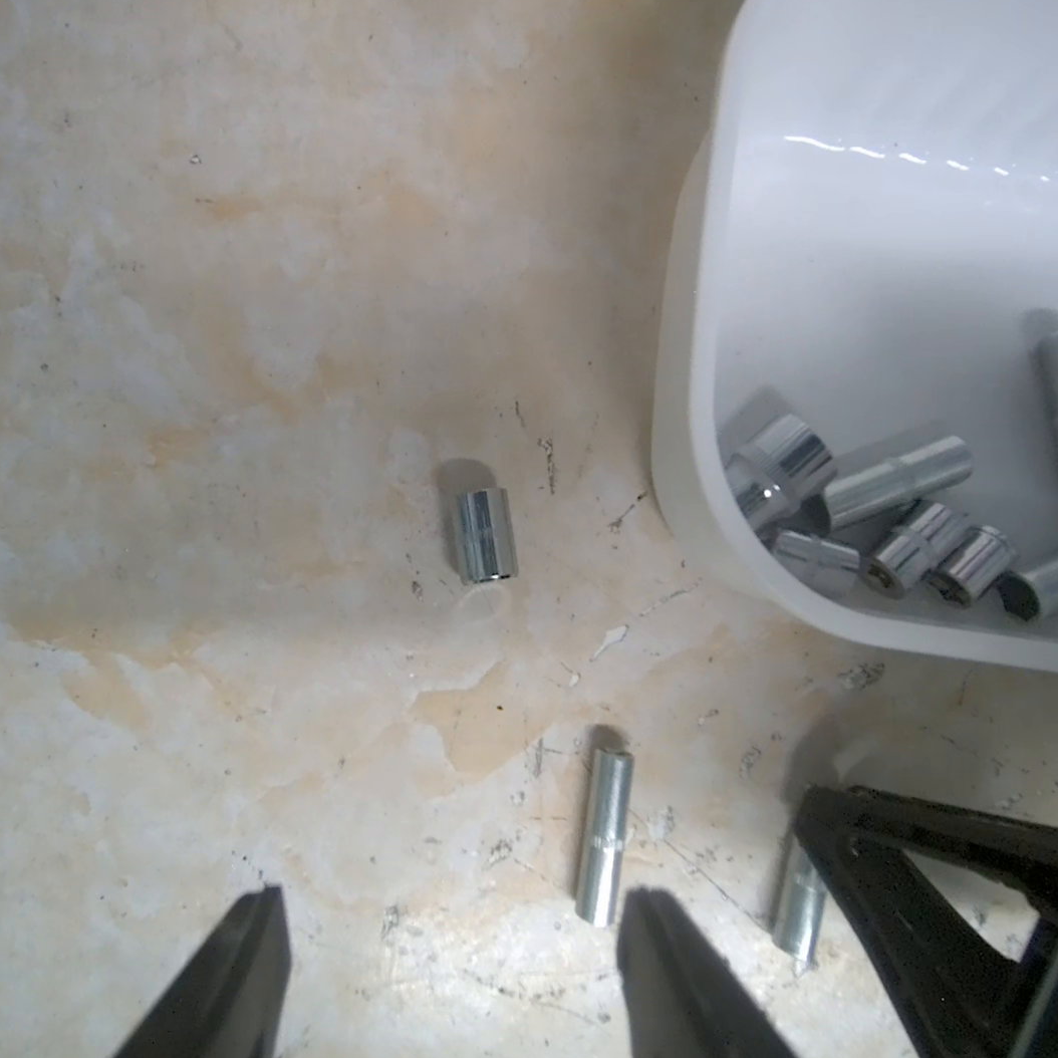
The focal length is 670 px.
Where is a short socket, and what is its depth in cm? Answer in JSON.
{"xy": [929, 533], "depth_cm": 20.6}
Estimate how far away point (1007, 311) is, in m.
0.220
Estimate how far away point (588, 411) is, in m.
0.214
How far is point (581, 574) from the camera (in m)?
0.212
